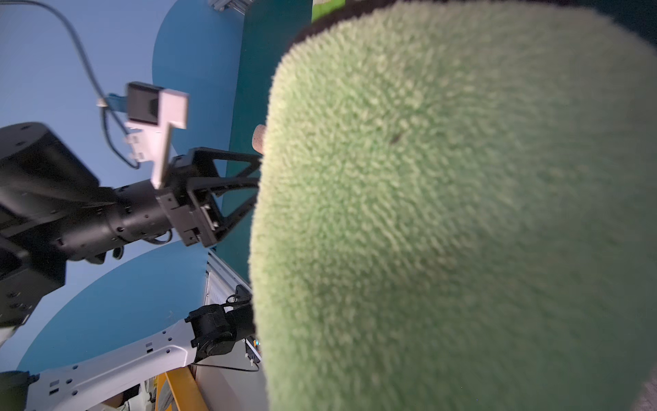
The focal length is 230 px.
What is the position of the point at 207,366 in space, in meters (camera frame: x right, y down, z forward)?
(-0.406, 0.526, 0.776)

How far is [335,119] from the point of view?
0.183 ft

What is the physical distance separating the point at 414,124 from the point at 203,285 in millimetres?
980

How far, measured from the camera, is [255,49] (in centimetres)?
67.8

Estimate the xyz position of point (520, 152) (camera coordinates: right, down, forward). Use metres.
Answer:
(0.040, -0.009, 0.048)

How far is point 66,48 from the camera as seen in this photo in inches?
19.92

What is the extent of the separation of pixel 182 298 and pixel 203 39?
793 millimetres

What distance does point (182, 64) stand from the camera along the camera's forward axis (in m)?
0.663

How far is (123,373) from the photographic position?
0.373 m

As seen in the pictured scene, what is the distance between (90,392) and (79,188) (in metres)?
0.348

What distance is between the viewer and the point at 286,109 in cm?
6.1

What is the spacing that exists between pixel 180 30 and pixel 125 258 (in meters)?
0.626

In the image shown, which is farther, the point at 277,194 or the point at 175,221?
the point at 175,221

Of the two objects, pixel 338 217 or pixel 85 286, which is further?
pixel 85 286

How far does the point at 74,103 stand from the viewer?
0.531m

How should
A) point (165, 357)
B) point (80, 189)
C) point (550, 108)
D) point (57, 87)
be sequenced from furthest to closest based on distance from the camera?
1. point (57, 87)
2. point (165, 357)
3. point (80, 189)
4. point (550, 108)

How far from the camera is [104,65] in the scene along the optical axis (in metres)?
0.554

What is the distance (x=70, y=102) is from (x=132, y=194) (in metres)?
0.534

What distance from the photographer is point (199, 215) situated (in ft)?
0.751

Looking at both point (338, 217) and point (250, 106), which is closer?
point (338, 217)

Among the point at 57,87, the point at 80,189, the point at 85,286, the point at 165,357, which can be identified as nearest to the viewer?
the point at 80,189

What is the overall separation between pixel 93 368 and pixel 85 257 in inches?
10.13

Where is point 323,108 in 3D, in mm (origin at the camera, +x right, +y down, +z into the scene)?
(-1, -21, 57)
